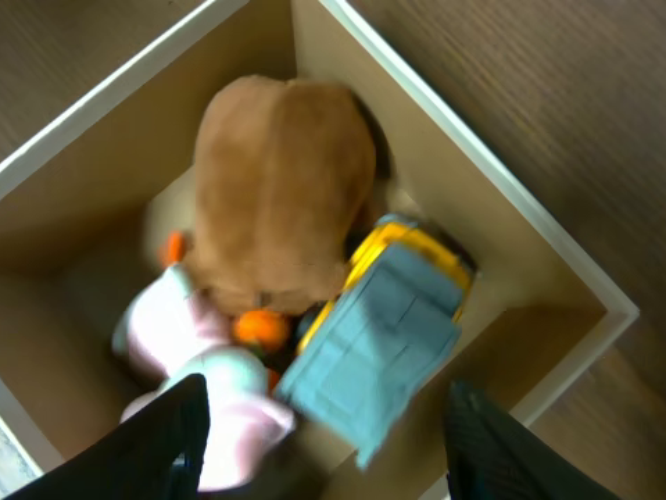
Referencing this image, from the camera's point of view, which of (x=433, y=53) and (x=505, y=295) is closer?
(x=505, y=295)

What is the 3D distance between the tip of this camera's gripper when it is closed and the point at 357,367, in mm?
85

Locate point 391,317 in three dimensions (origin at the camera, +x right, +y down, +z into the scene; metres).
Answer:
(0.023, 0.026, 0.175)

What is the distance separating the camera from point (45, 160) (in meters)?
0.158

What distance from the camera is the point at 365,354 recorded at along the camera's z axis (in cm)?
17.7

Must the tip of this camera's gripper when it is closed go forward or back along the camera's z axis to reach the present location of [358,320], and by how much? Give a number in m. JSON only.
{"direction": "forward", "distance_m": 0.083}

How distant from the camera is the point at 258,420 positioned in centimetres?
18.4

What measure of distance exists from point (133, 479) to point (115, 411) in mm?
168

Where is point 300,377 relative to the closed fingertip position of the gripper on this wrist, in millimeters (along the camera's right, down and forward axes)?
(-11, 16, 85)

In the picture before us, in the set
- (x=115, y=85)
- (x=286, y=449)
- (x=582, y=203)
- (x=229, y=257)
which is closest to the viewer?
(x=115, y=85)

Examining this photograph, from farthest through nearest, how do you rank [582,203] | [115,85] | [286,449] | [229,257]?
[582,203] → [286,449] → [229,257] → [115,85]

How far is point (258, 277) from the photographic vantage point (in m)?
0.180

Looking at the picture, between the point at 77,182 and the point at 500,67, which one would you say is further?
the point at 500,67

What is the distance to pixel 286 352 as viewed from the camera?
206 millimetres

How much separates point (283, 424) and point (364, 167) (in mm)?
115

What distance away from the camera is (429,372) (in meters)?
0.175

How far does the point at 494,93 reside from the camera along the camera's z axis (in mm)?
269

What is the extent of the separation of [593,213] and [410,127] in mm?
146

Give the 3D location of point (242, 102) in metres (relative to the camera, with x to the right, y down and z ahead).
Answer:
(-0.037, -0.060, 0.182)

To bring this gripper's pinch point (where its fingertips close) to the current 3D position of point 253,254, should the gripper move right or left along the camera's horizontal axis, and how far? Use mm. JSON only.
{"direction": "left", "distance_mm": 30}

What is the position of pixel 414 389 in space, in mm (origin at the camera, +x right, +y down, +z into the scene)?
(31, 54, 175)

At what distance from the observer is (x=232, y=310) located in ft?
0.645

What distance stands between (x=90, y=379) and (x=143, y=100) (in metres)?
0.130

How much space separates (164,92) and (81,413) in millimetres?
134

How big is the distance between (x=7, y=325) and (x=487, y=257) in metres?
0.216

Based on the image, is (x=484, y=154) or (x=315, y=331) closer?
(x=484, y=154)

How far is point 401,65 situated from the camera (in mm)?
163
